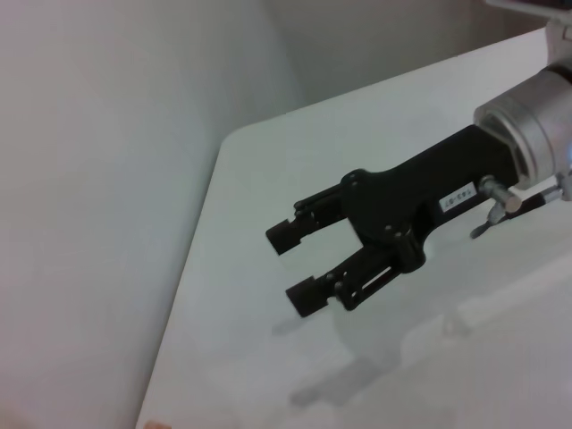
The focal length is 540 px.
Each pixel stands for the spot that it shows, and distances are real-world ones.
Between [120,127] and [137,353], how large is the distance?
0.204 m

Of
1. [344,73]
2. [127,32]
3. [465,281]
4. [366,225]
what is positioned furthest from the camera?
[344,73]

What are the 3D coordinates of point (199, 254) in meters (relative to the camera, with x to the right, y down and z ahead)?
(-0.074, 0.034, 0.503)

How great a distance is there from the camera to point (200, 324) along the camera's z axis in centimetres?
43.5

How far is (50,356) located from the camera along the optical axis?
0.372 meters

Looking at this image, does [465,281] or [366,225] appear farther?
[465,281]

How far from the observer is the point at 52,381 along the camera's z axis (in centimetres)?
37.0

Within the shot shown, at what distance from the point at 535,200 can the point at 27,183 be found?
0.329 metres

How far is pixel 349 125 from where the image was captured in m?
0.547

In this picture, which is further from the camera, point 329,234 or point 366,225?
point 329,234

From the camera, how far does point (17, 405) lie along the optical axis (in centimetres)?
34.1

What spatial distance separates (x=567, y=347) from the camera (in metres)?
0.301

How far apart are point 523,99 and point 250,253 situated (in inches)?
10.47

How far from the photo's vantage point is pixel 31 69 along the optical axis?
1.366 feet

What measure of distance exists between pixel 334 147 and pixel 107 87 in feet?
0.717

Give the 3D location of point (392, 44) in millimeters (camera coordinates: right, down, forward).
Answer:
(210, -323, 1021)

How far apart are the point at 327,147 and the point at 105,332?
26.5cm

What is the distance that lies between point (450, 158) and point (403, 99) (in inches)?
10.76

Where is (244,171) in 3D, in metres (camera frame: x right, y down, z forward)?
(-0.037, -0.049, 0.573)

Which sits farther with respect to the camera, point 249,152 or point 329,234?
point 249,152

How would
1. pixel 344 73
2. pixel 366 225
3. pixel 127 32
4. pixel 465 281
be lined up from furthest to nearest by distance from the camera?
pixel 344 73 → pixel 127 32 → pixel 465 281 → pixel 366 225

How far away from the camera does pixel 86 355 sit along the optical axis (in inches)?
15.82

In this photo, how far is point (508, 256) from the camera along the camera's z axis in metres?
0.359
